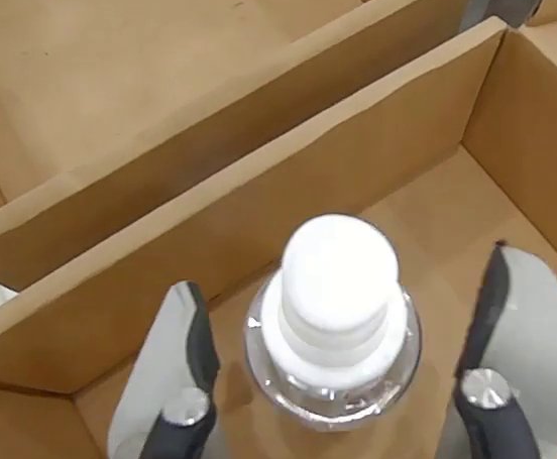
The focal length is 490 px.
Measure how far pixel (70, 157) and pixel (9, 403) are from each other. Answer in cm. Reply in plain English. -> It comes to 12.1 cm.
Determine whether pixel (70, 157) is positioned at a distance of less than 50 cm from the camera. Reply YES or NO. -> YES
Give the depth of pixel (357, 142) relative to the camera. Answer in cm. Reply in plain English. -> About 17.2 cm from the camera.
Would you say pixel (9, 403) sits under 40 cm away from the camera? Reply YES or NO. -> YES
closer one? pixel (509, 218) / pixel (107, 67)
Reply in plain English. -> I'd say pixel (509, 218).
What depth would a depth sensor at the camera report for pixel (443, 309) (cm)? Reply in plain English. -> Somewhere near 19.3 cm.
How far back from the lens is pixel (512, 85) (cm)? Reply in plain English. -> 17.7 cm.
